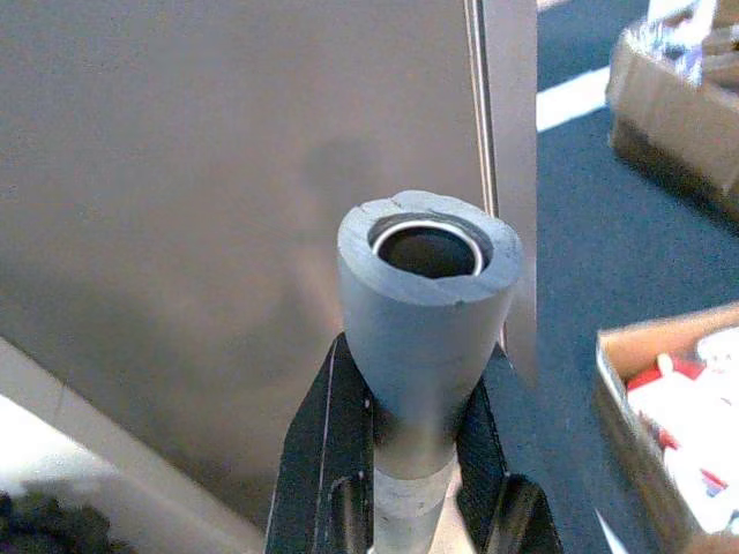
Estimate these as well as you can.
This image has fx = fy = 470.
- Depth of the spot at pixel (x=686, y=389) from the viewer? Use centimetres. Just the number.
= 75.7
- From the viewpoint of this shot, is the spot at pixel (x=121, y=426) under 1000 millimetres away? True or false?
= true
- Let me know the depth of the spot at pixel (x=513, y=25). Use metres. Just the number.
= 0.392
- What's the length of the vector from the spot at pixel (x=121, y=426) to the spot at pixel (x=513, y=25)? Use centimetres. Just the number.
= 60.1
